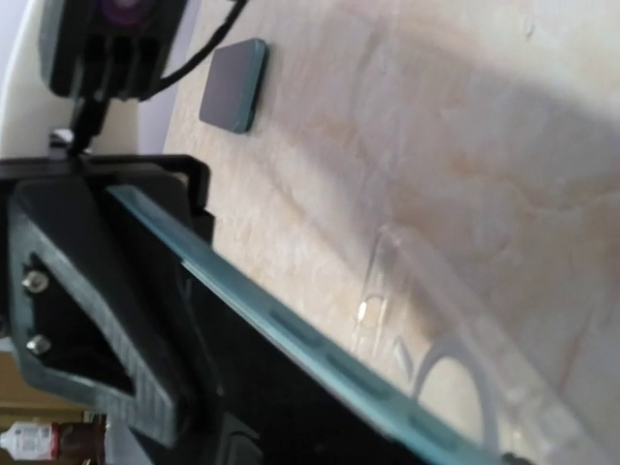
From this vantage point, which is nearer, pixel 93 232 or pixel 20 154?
pixel 93 232

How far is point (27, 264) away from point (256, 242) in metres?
0.20

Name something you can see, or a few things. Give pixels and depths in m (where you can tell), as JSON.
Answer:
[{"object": "dark slab", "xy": [232, 85], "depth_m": 0.371}, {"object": "clear phone case", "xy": [484, 339]}]

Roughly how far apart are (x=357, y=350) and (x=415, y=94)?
0.10m

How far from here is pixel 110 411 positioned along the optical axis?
4.56 inches

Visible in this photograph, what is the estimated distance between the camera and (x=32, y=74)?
0.14 meters

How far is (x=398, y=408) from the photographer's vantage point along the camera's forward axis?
60mm

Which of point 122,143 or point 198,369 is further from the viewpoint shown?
point 122,143

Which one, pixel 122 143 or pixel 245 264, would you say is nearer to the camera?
pixel 122 143

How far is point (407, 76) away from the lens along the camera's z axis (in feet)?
0.63

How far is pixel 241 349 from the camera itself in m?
0.08

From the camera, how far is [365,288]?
202 mm

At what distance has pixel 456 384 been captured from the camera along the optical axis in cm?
14.9

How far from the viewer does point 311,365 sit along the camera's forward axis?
0.07 metres

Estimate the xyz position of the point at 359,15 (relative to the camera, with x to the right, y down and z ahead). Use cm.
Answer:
(2.7, -10.8, 23.2)

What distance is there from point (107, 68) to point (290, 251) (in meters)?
0.16

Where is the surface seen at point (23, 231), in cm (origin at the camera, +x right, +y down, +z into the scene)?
(-7.4, 0.0, 12.0)

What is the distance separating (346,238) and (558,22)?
0.408ft
